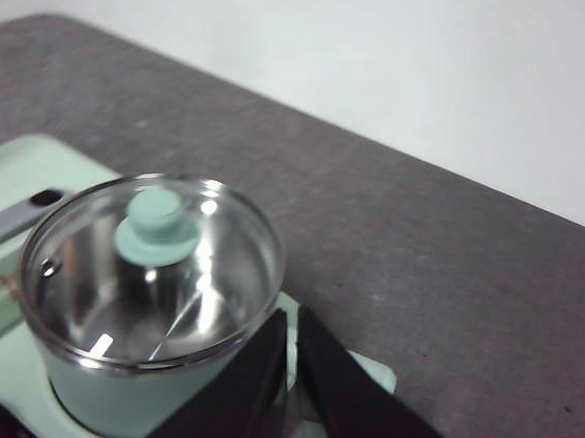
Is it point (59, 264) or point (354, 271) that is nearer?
point (59, 264)

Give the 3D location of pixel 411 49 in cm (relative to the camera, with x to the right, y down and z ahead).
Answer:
(16.1, -22.9, 63.7)

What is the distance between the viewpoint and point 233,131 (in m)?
0.70

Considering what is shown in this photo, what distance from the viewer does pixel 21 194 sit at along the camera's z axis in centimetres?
40.1

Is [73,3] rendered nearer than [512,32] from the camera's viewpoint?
No

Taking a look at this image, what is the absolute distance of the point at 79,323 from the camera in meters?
0.30

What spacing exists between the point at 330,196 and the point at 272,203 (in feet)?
0.26

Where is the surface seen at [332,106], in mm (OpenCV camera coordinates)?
(63, -181, 750)

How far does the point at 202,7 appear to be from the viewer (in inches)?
30.83

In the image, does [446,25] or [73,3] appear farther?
[73,3]

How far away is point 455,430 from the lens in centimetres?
39.5

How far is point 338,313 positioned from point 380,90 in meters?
0.37

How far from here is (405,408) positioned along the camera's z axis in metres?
0.08

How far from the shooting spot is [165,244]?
10.93 inches

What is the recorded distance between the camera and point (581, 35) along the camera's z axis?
527 mm

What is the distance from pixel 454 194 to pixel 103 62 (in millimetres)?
622

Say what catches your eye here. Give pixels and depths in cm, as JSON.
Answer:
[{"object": "lid", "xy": [153, 264], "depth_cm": 27.5}]

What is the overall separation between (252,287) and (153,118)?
455 millimetres
